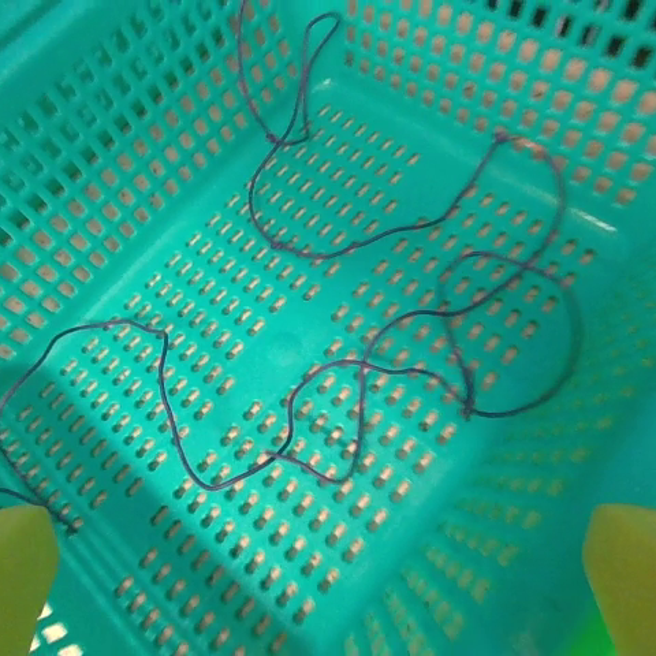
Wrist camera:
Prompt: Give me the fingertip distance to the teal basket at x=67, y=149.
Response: 21.1 cm

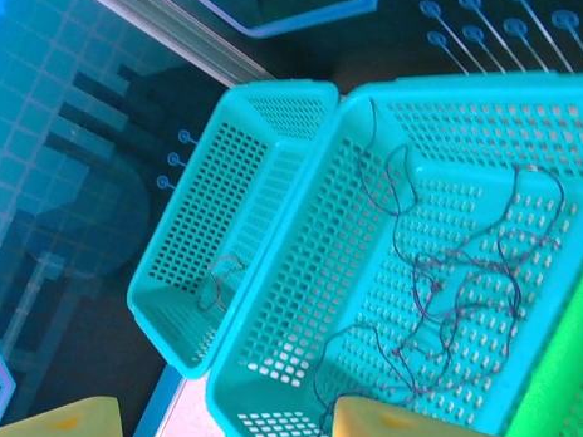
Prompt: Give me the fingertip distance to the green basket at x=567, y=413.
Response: 26.5 cm

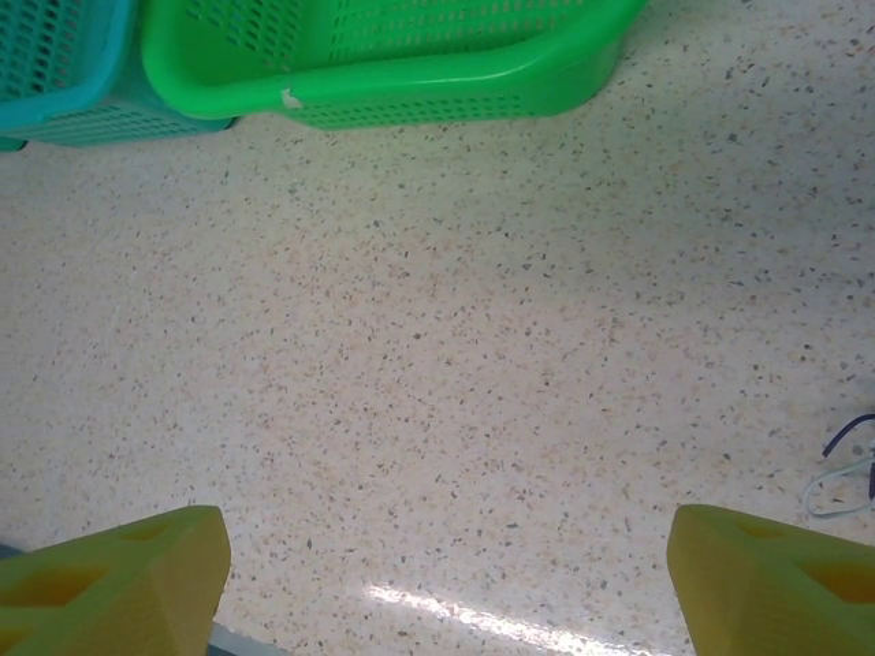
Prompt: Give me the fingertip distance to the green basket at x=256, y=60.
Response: 32.1 cm

